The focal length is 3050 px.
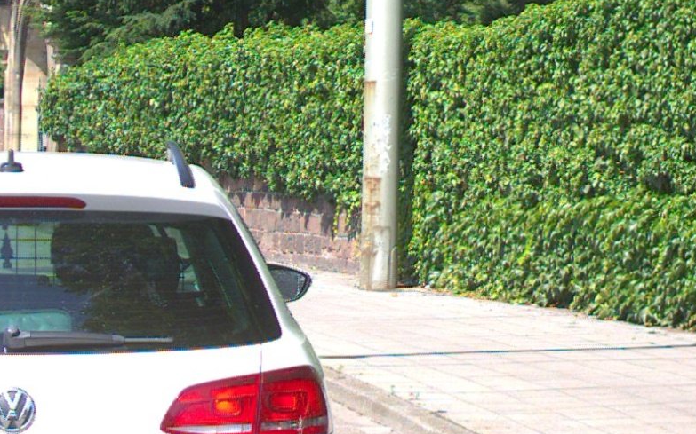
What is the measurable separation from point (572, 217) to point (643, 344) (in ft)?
16.2

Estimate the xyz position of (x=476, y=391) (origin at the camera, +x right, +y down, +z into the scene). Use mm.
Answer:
(647, 873, 15299)

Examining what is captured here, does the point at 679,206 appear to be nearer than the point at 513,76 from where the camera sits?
Yes

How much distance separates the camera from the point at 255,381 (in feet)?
23.6

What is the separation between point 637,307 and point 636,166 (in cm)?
133

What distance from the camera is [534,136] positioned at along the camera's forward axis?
24.3m

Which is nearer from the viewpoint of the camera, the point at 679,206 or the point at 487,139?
the point at 679,206

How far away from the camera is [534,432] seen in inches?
550

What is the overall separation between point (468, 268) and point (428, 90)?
1796 millimetres

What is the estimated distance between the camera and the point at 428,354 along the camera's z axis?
1769 cm

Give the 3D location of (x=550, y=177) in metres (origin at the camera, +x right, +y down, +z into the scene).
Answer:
(1.63, -0.31, 24.61)

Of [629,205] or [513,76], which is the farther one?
[513,76]

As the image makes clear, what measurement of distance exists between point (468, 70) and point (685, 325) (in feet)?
20.5

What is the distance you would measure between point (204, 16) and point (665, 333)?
894 inches

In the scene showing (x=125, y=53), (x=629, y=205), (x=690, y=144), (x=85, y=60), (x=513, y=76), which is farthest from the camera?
(x=85, y=60)

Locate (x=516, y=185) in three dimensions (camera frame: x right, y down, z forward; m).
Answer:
(1.37, -0.25, 24.94)

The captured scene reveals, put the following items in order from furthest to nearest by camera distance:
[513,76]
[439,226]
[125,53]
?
[125,53], [439,226], [513,76]

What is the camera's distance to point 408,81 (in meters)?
27.2

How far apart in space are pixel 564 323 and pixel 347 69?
27.9ft

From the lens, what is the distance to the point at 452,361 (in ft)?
58.8

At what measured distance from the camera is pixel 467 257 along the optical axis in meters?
26.9

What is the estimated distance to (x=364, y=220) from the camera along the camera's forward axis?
100 ft

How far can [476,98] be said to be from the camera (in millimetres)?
25614
